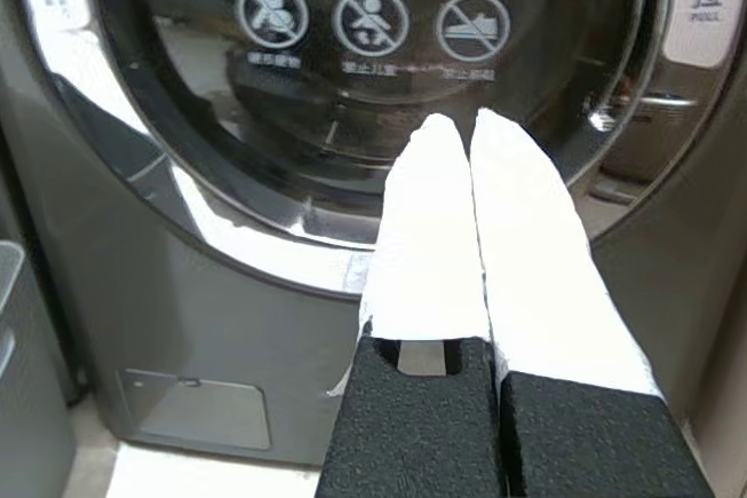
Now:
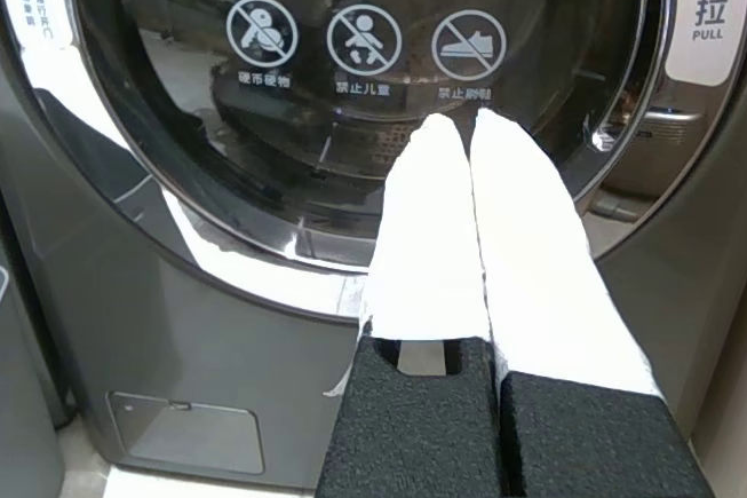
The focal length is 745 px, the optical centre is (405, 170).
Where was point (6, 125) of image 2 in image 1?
[22, 107]
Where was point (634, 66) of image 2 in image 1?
[633, 49]
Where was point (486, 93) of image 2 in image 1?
[490, 74]
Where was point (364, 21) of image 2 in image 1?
[371, 3]
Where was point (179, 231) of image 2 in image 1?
[188, 210]
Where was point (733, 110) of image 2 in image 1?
[729, 93]
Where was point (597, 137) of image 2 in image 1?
[597, 118]
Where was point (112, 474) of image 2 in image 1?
[122, 450]
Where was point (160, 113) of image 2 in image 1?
[173, 94]
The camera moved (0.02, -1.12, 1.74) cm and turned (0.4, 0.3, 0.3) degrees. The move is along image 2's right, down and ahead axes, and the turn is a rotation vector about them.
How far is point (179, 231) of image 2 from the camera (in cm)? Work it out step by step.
In image 1: (188, 210)
Lens distortion: small
Without the rotation = (188, 210) rotated by (-0.4, -0.3, -0.3) degrees = (184, 216)
Parallax in y = 216 - 231 = -15 px
Pixels from centre = 216 - 170 = 46 px
Depth = (focal length × move down - pixels from centre × move ahead) / parallax = (745 × (-1.12) - 46 × 1.74) / (-15) = (-834.4 - 80.04) / (-15) = -914.44 / (-15) = 61.0 cm
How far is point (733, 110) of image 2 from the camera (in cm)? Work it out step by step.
In image 1: (729, 93)
Lens distortion: small
Without the rotation = (729, 93) rotated by (-0.4, -0.3, -0.3) degrees = (724, 97)
Parallax in y = 97 - 110 = -13 px
Pixels from centre = 97 - 170 = -73 px
Depth = (focal length × move down - pixels from centre × move ahead) / parallax = (745 × (-1.12) - (-73) × 1.74) / (-13) = (-834.4 - (-127.02)) / (-13) = -707.38 / (-13) = 54.4 cm
